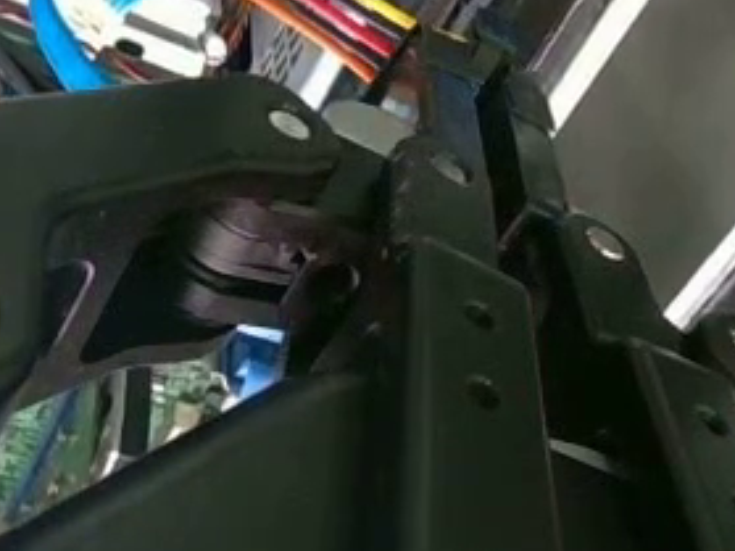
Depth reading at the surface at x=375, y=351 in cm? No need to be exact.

10

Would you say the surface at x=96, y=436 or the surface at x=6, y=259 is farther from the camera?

surface at x=96, y=436

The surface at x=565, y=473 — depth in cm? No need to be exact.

10

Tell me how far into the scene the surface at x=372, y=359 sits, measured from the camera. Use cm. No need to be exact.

10

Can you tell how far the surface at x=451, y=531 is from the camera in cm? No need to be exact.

7

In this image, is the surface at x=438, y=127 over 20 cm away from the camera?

no

